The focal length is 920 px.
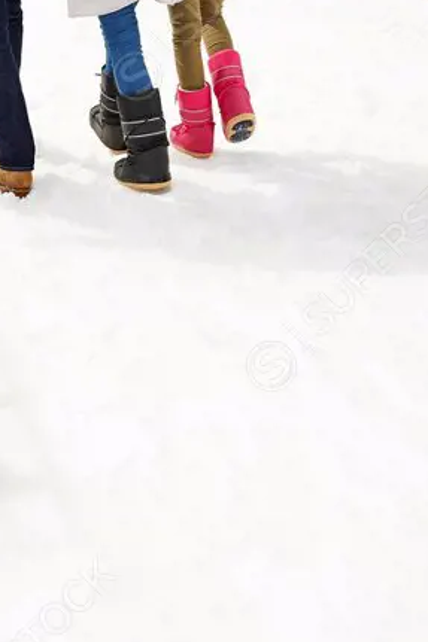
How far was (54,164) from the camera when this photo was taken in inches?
154

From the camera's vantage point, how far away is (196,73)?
373 cm

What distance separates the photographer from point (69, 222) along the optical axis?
3.44m

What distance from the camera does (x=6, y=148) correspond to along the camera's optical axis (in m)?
3.53

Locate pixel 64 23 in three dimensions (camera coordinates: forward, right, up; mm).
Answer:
(6155, -1022, 2054)

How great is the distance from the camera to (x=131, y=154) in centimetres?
356

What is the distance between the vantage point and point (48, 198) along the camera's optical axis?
361cm

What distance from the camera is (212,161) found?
3879mm

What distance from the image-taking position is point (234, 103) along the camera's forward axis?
3721 millimetres

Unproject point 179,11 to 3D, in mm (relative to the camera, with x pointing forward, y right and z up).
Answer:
(3608, -136, 1239)

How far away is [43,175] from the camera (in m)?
3.81

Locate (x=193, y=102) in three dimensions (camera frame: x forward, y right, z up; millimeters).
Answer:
(3805, -88, 918)
